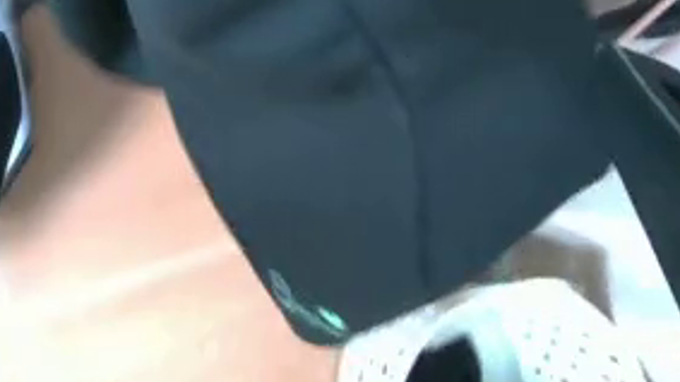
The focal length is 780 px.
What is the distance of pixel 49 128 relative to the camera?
1185mm

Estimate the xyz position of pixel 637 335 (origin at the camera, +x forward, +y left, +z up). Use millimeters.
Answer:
(1154, -407, -195)

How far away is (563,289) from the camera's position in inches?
45.13

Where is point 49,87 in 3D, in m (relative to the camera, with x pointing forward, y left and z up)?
(1.182, 0.462, 0.163)

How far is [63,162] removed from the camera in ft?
3.920

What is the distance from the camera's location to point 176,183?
125.7 centimetres

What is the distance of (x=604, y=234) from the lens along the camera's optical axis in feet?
3.762

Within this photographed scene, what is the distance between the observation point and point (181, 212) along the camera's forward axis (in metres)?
1.262

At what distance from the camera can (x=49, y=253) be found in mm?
1196

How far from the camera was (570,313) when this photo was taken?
1.175 m

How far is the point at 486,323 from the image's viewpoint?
1.187 m
